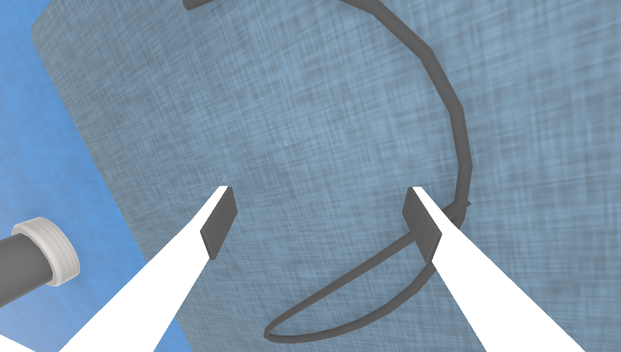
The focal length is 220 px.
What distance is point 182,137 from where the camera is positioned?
0.16 metres

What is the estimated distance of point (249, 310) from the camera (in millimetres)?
191

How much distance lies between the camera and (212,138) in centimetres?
14.8

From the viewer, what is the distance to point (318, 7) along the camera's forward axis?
104 mm

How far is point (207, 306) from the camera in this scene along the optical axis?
0.21 m

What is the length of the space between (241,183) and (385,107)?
4.02 inches

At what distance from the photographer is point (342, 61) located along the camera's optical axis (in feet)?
0.35

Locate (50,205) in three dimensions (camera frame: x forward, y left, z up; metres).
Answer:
(0.261, 0.306, -0.035)

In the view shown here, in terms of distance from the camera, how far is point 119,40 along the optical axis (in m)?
0.15

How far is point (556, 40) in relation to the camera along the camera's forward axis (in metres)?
0.08

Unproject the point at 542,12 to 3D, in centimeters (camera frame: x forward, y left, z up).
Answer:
(8.0, -8.3, 5.9)

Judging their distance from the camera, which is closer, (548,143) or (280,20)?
(548,143)

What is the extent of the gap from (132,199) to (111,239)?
0.257 ft

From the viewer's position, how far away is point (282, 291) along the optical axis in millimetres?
170

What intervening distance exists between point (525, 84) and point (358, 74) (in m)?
0.07

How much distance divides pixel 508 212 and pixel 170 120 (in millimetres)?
205

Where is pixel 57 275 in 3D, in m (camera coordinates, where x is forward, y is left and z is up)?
(0.266, 0.304, -0.119)

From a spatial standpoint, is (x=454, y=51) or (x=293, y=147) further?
(x=293, y=147)

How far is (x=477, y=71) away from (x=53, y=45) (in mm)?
290

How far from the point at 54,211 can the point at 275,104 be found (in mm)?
324
